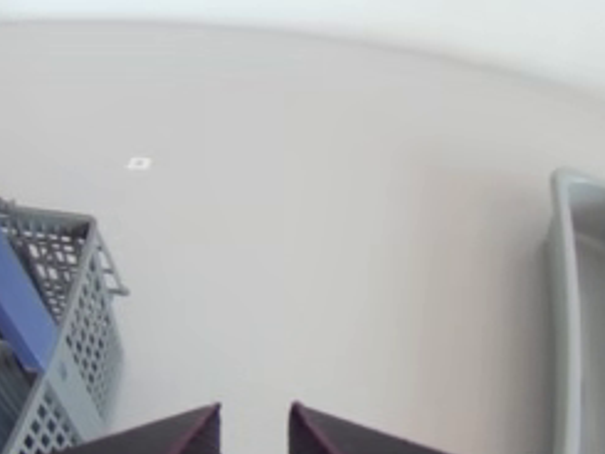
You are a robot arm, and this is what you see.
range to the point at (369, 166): 48.4 centimeters
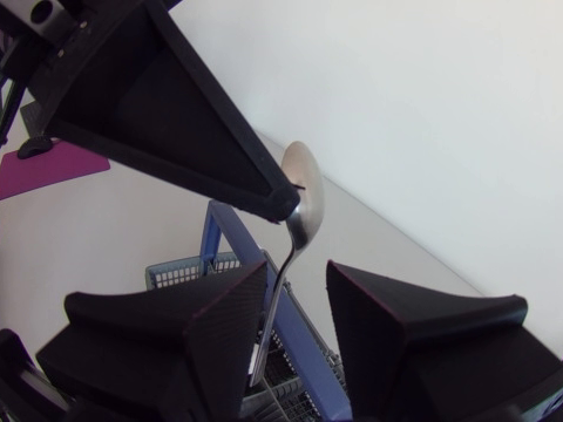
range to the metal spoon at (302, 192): 9.0 centimeters
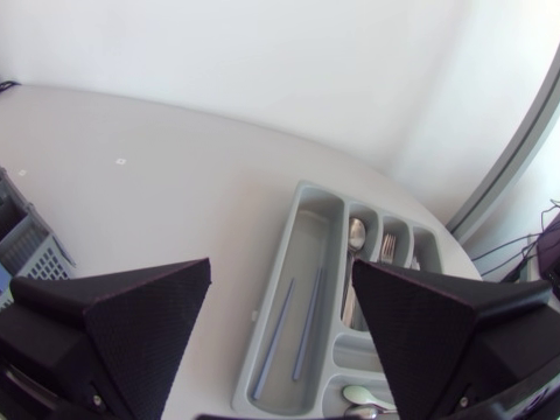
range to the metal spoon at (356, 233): 43.6 centimeters
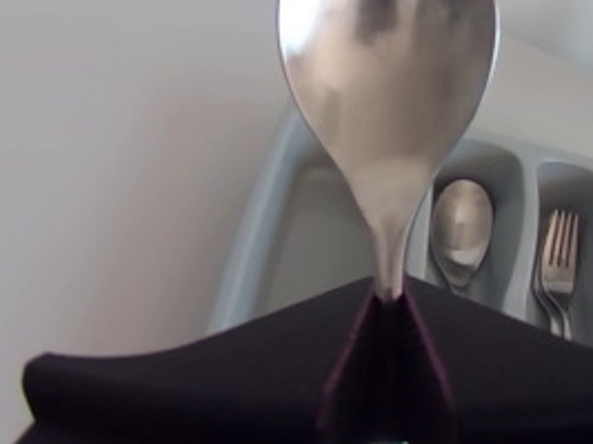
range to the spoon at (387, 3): 8.1 centimeters
